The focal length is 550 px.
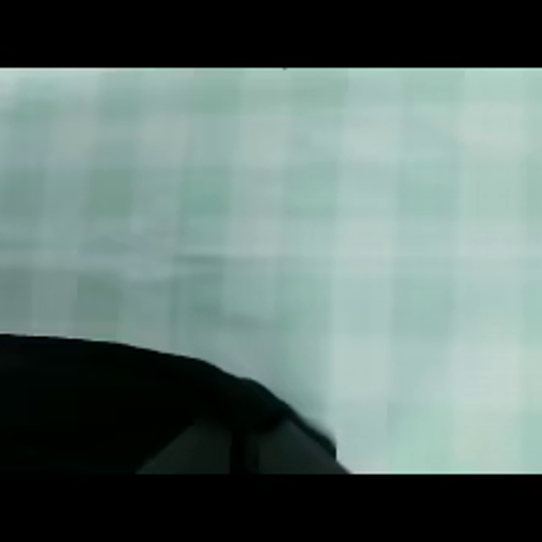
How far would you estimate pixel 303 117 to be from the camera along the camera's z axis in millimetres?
405

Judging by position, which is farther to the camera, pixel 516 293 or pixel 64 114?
pixel 64 114

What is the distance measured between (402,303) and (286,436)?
0.245m

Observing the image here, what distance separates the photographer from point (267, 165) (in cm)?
41.1

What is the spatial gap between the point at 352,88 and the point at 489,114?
95mm

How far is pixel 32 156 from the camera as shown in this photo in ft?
1.519

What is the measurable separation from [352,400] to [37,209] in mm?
292

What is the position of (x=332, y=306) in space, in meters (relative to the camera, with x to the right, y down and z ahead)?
(0.068, 0.003, 0.386)

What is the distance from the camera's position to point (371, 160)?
39.0cm

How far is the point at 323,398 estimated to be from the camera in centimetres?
37.7

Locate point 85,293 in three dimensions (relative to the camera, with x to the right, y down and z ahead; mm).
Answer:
(-116, -6, 432)

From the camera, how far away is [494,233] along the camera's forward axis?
1.200 ft

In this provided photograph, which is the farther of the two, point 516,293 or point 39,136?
point 39,136

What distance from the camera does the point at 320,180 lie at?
1.313ft

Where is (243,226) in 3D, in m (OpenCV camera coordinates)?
(0.006, -0.056, 0.411)

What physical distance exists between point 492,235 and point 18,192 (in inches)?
14.41

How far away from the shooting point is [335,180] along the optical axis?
39.7cm

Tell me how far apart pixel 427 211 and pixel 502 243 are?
0.169 feet

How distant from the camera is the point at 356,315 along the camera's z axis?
0.381 m

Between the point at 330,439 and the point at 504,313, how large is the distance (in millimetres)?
139
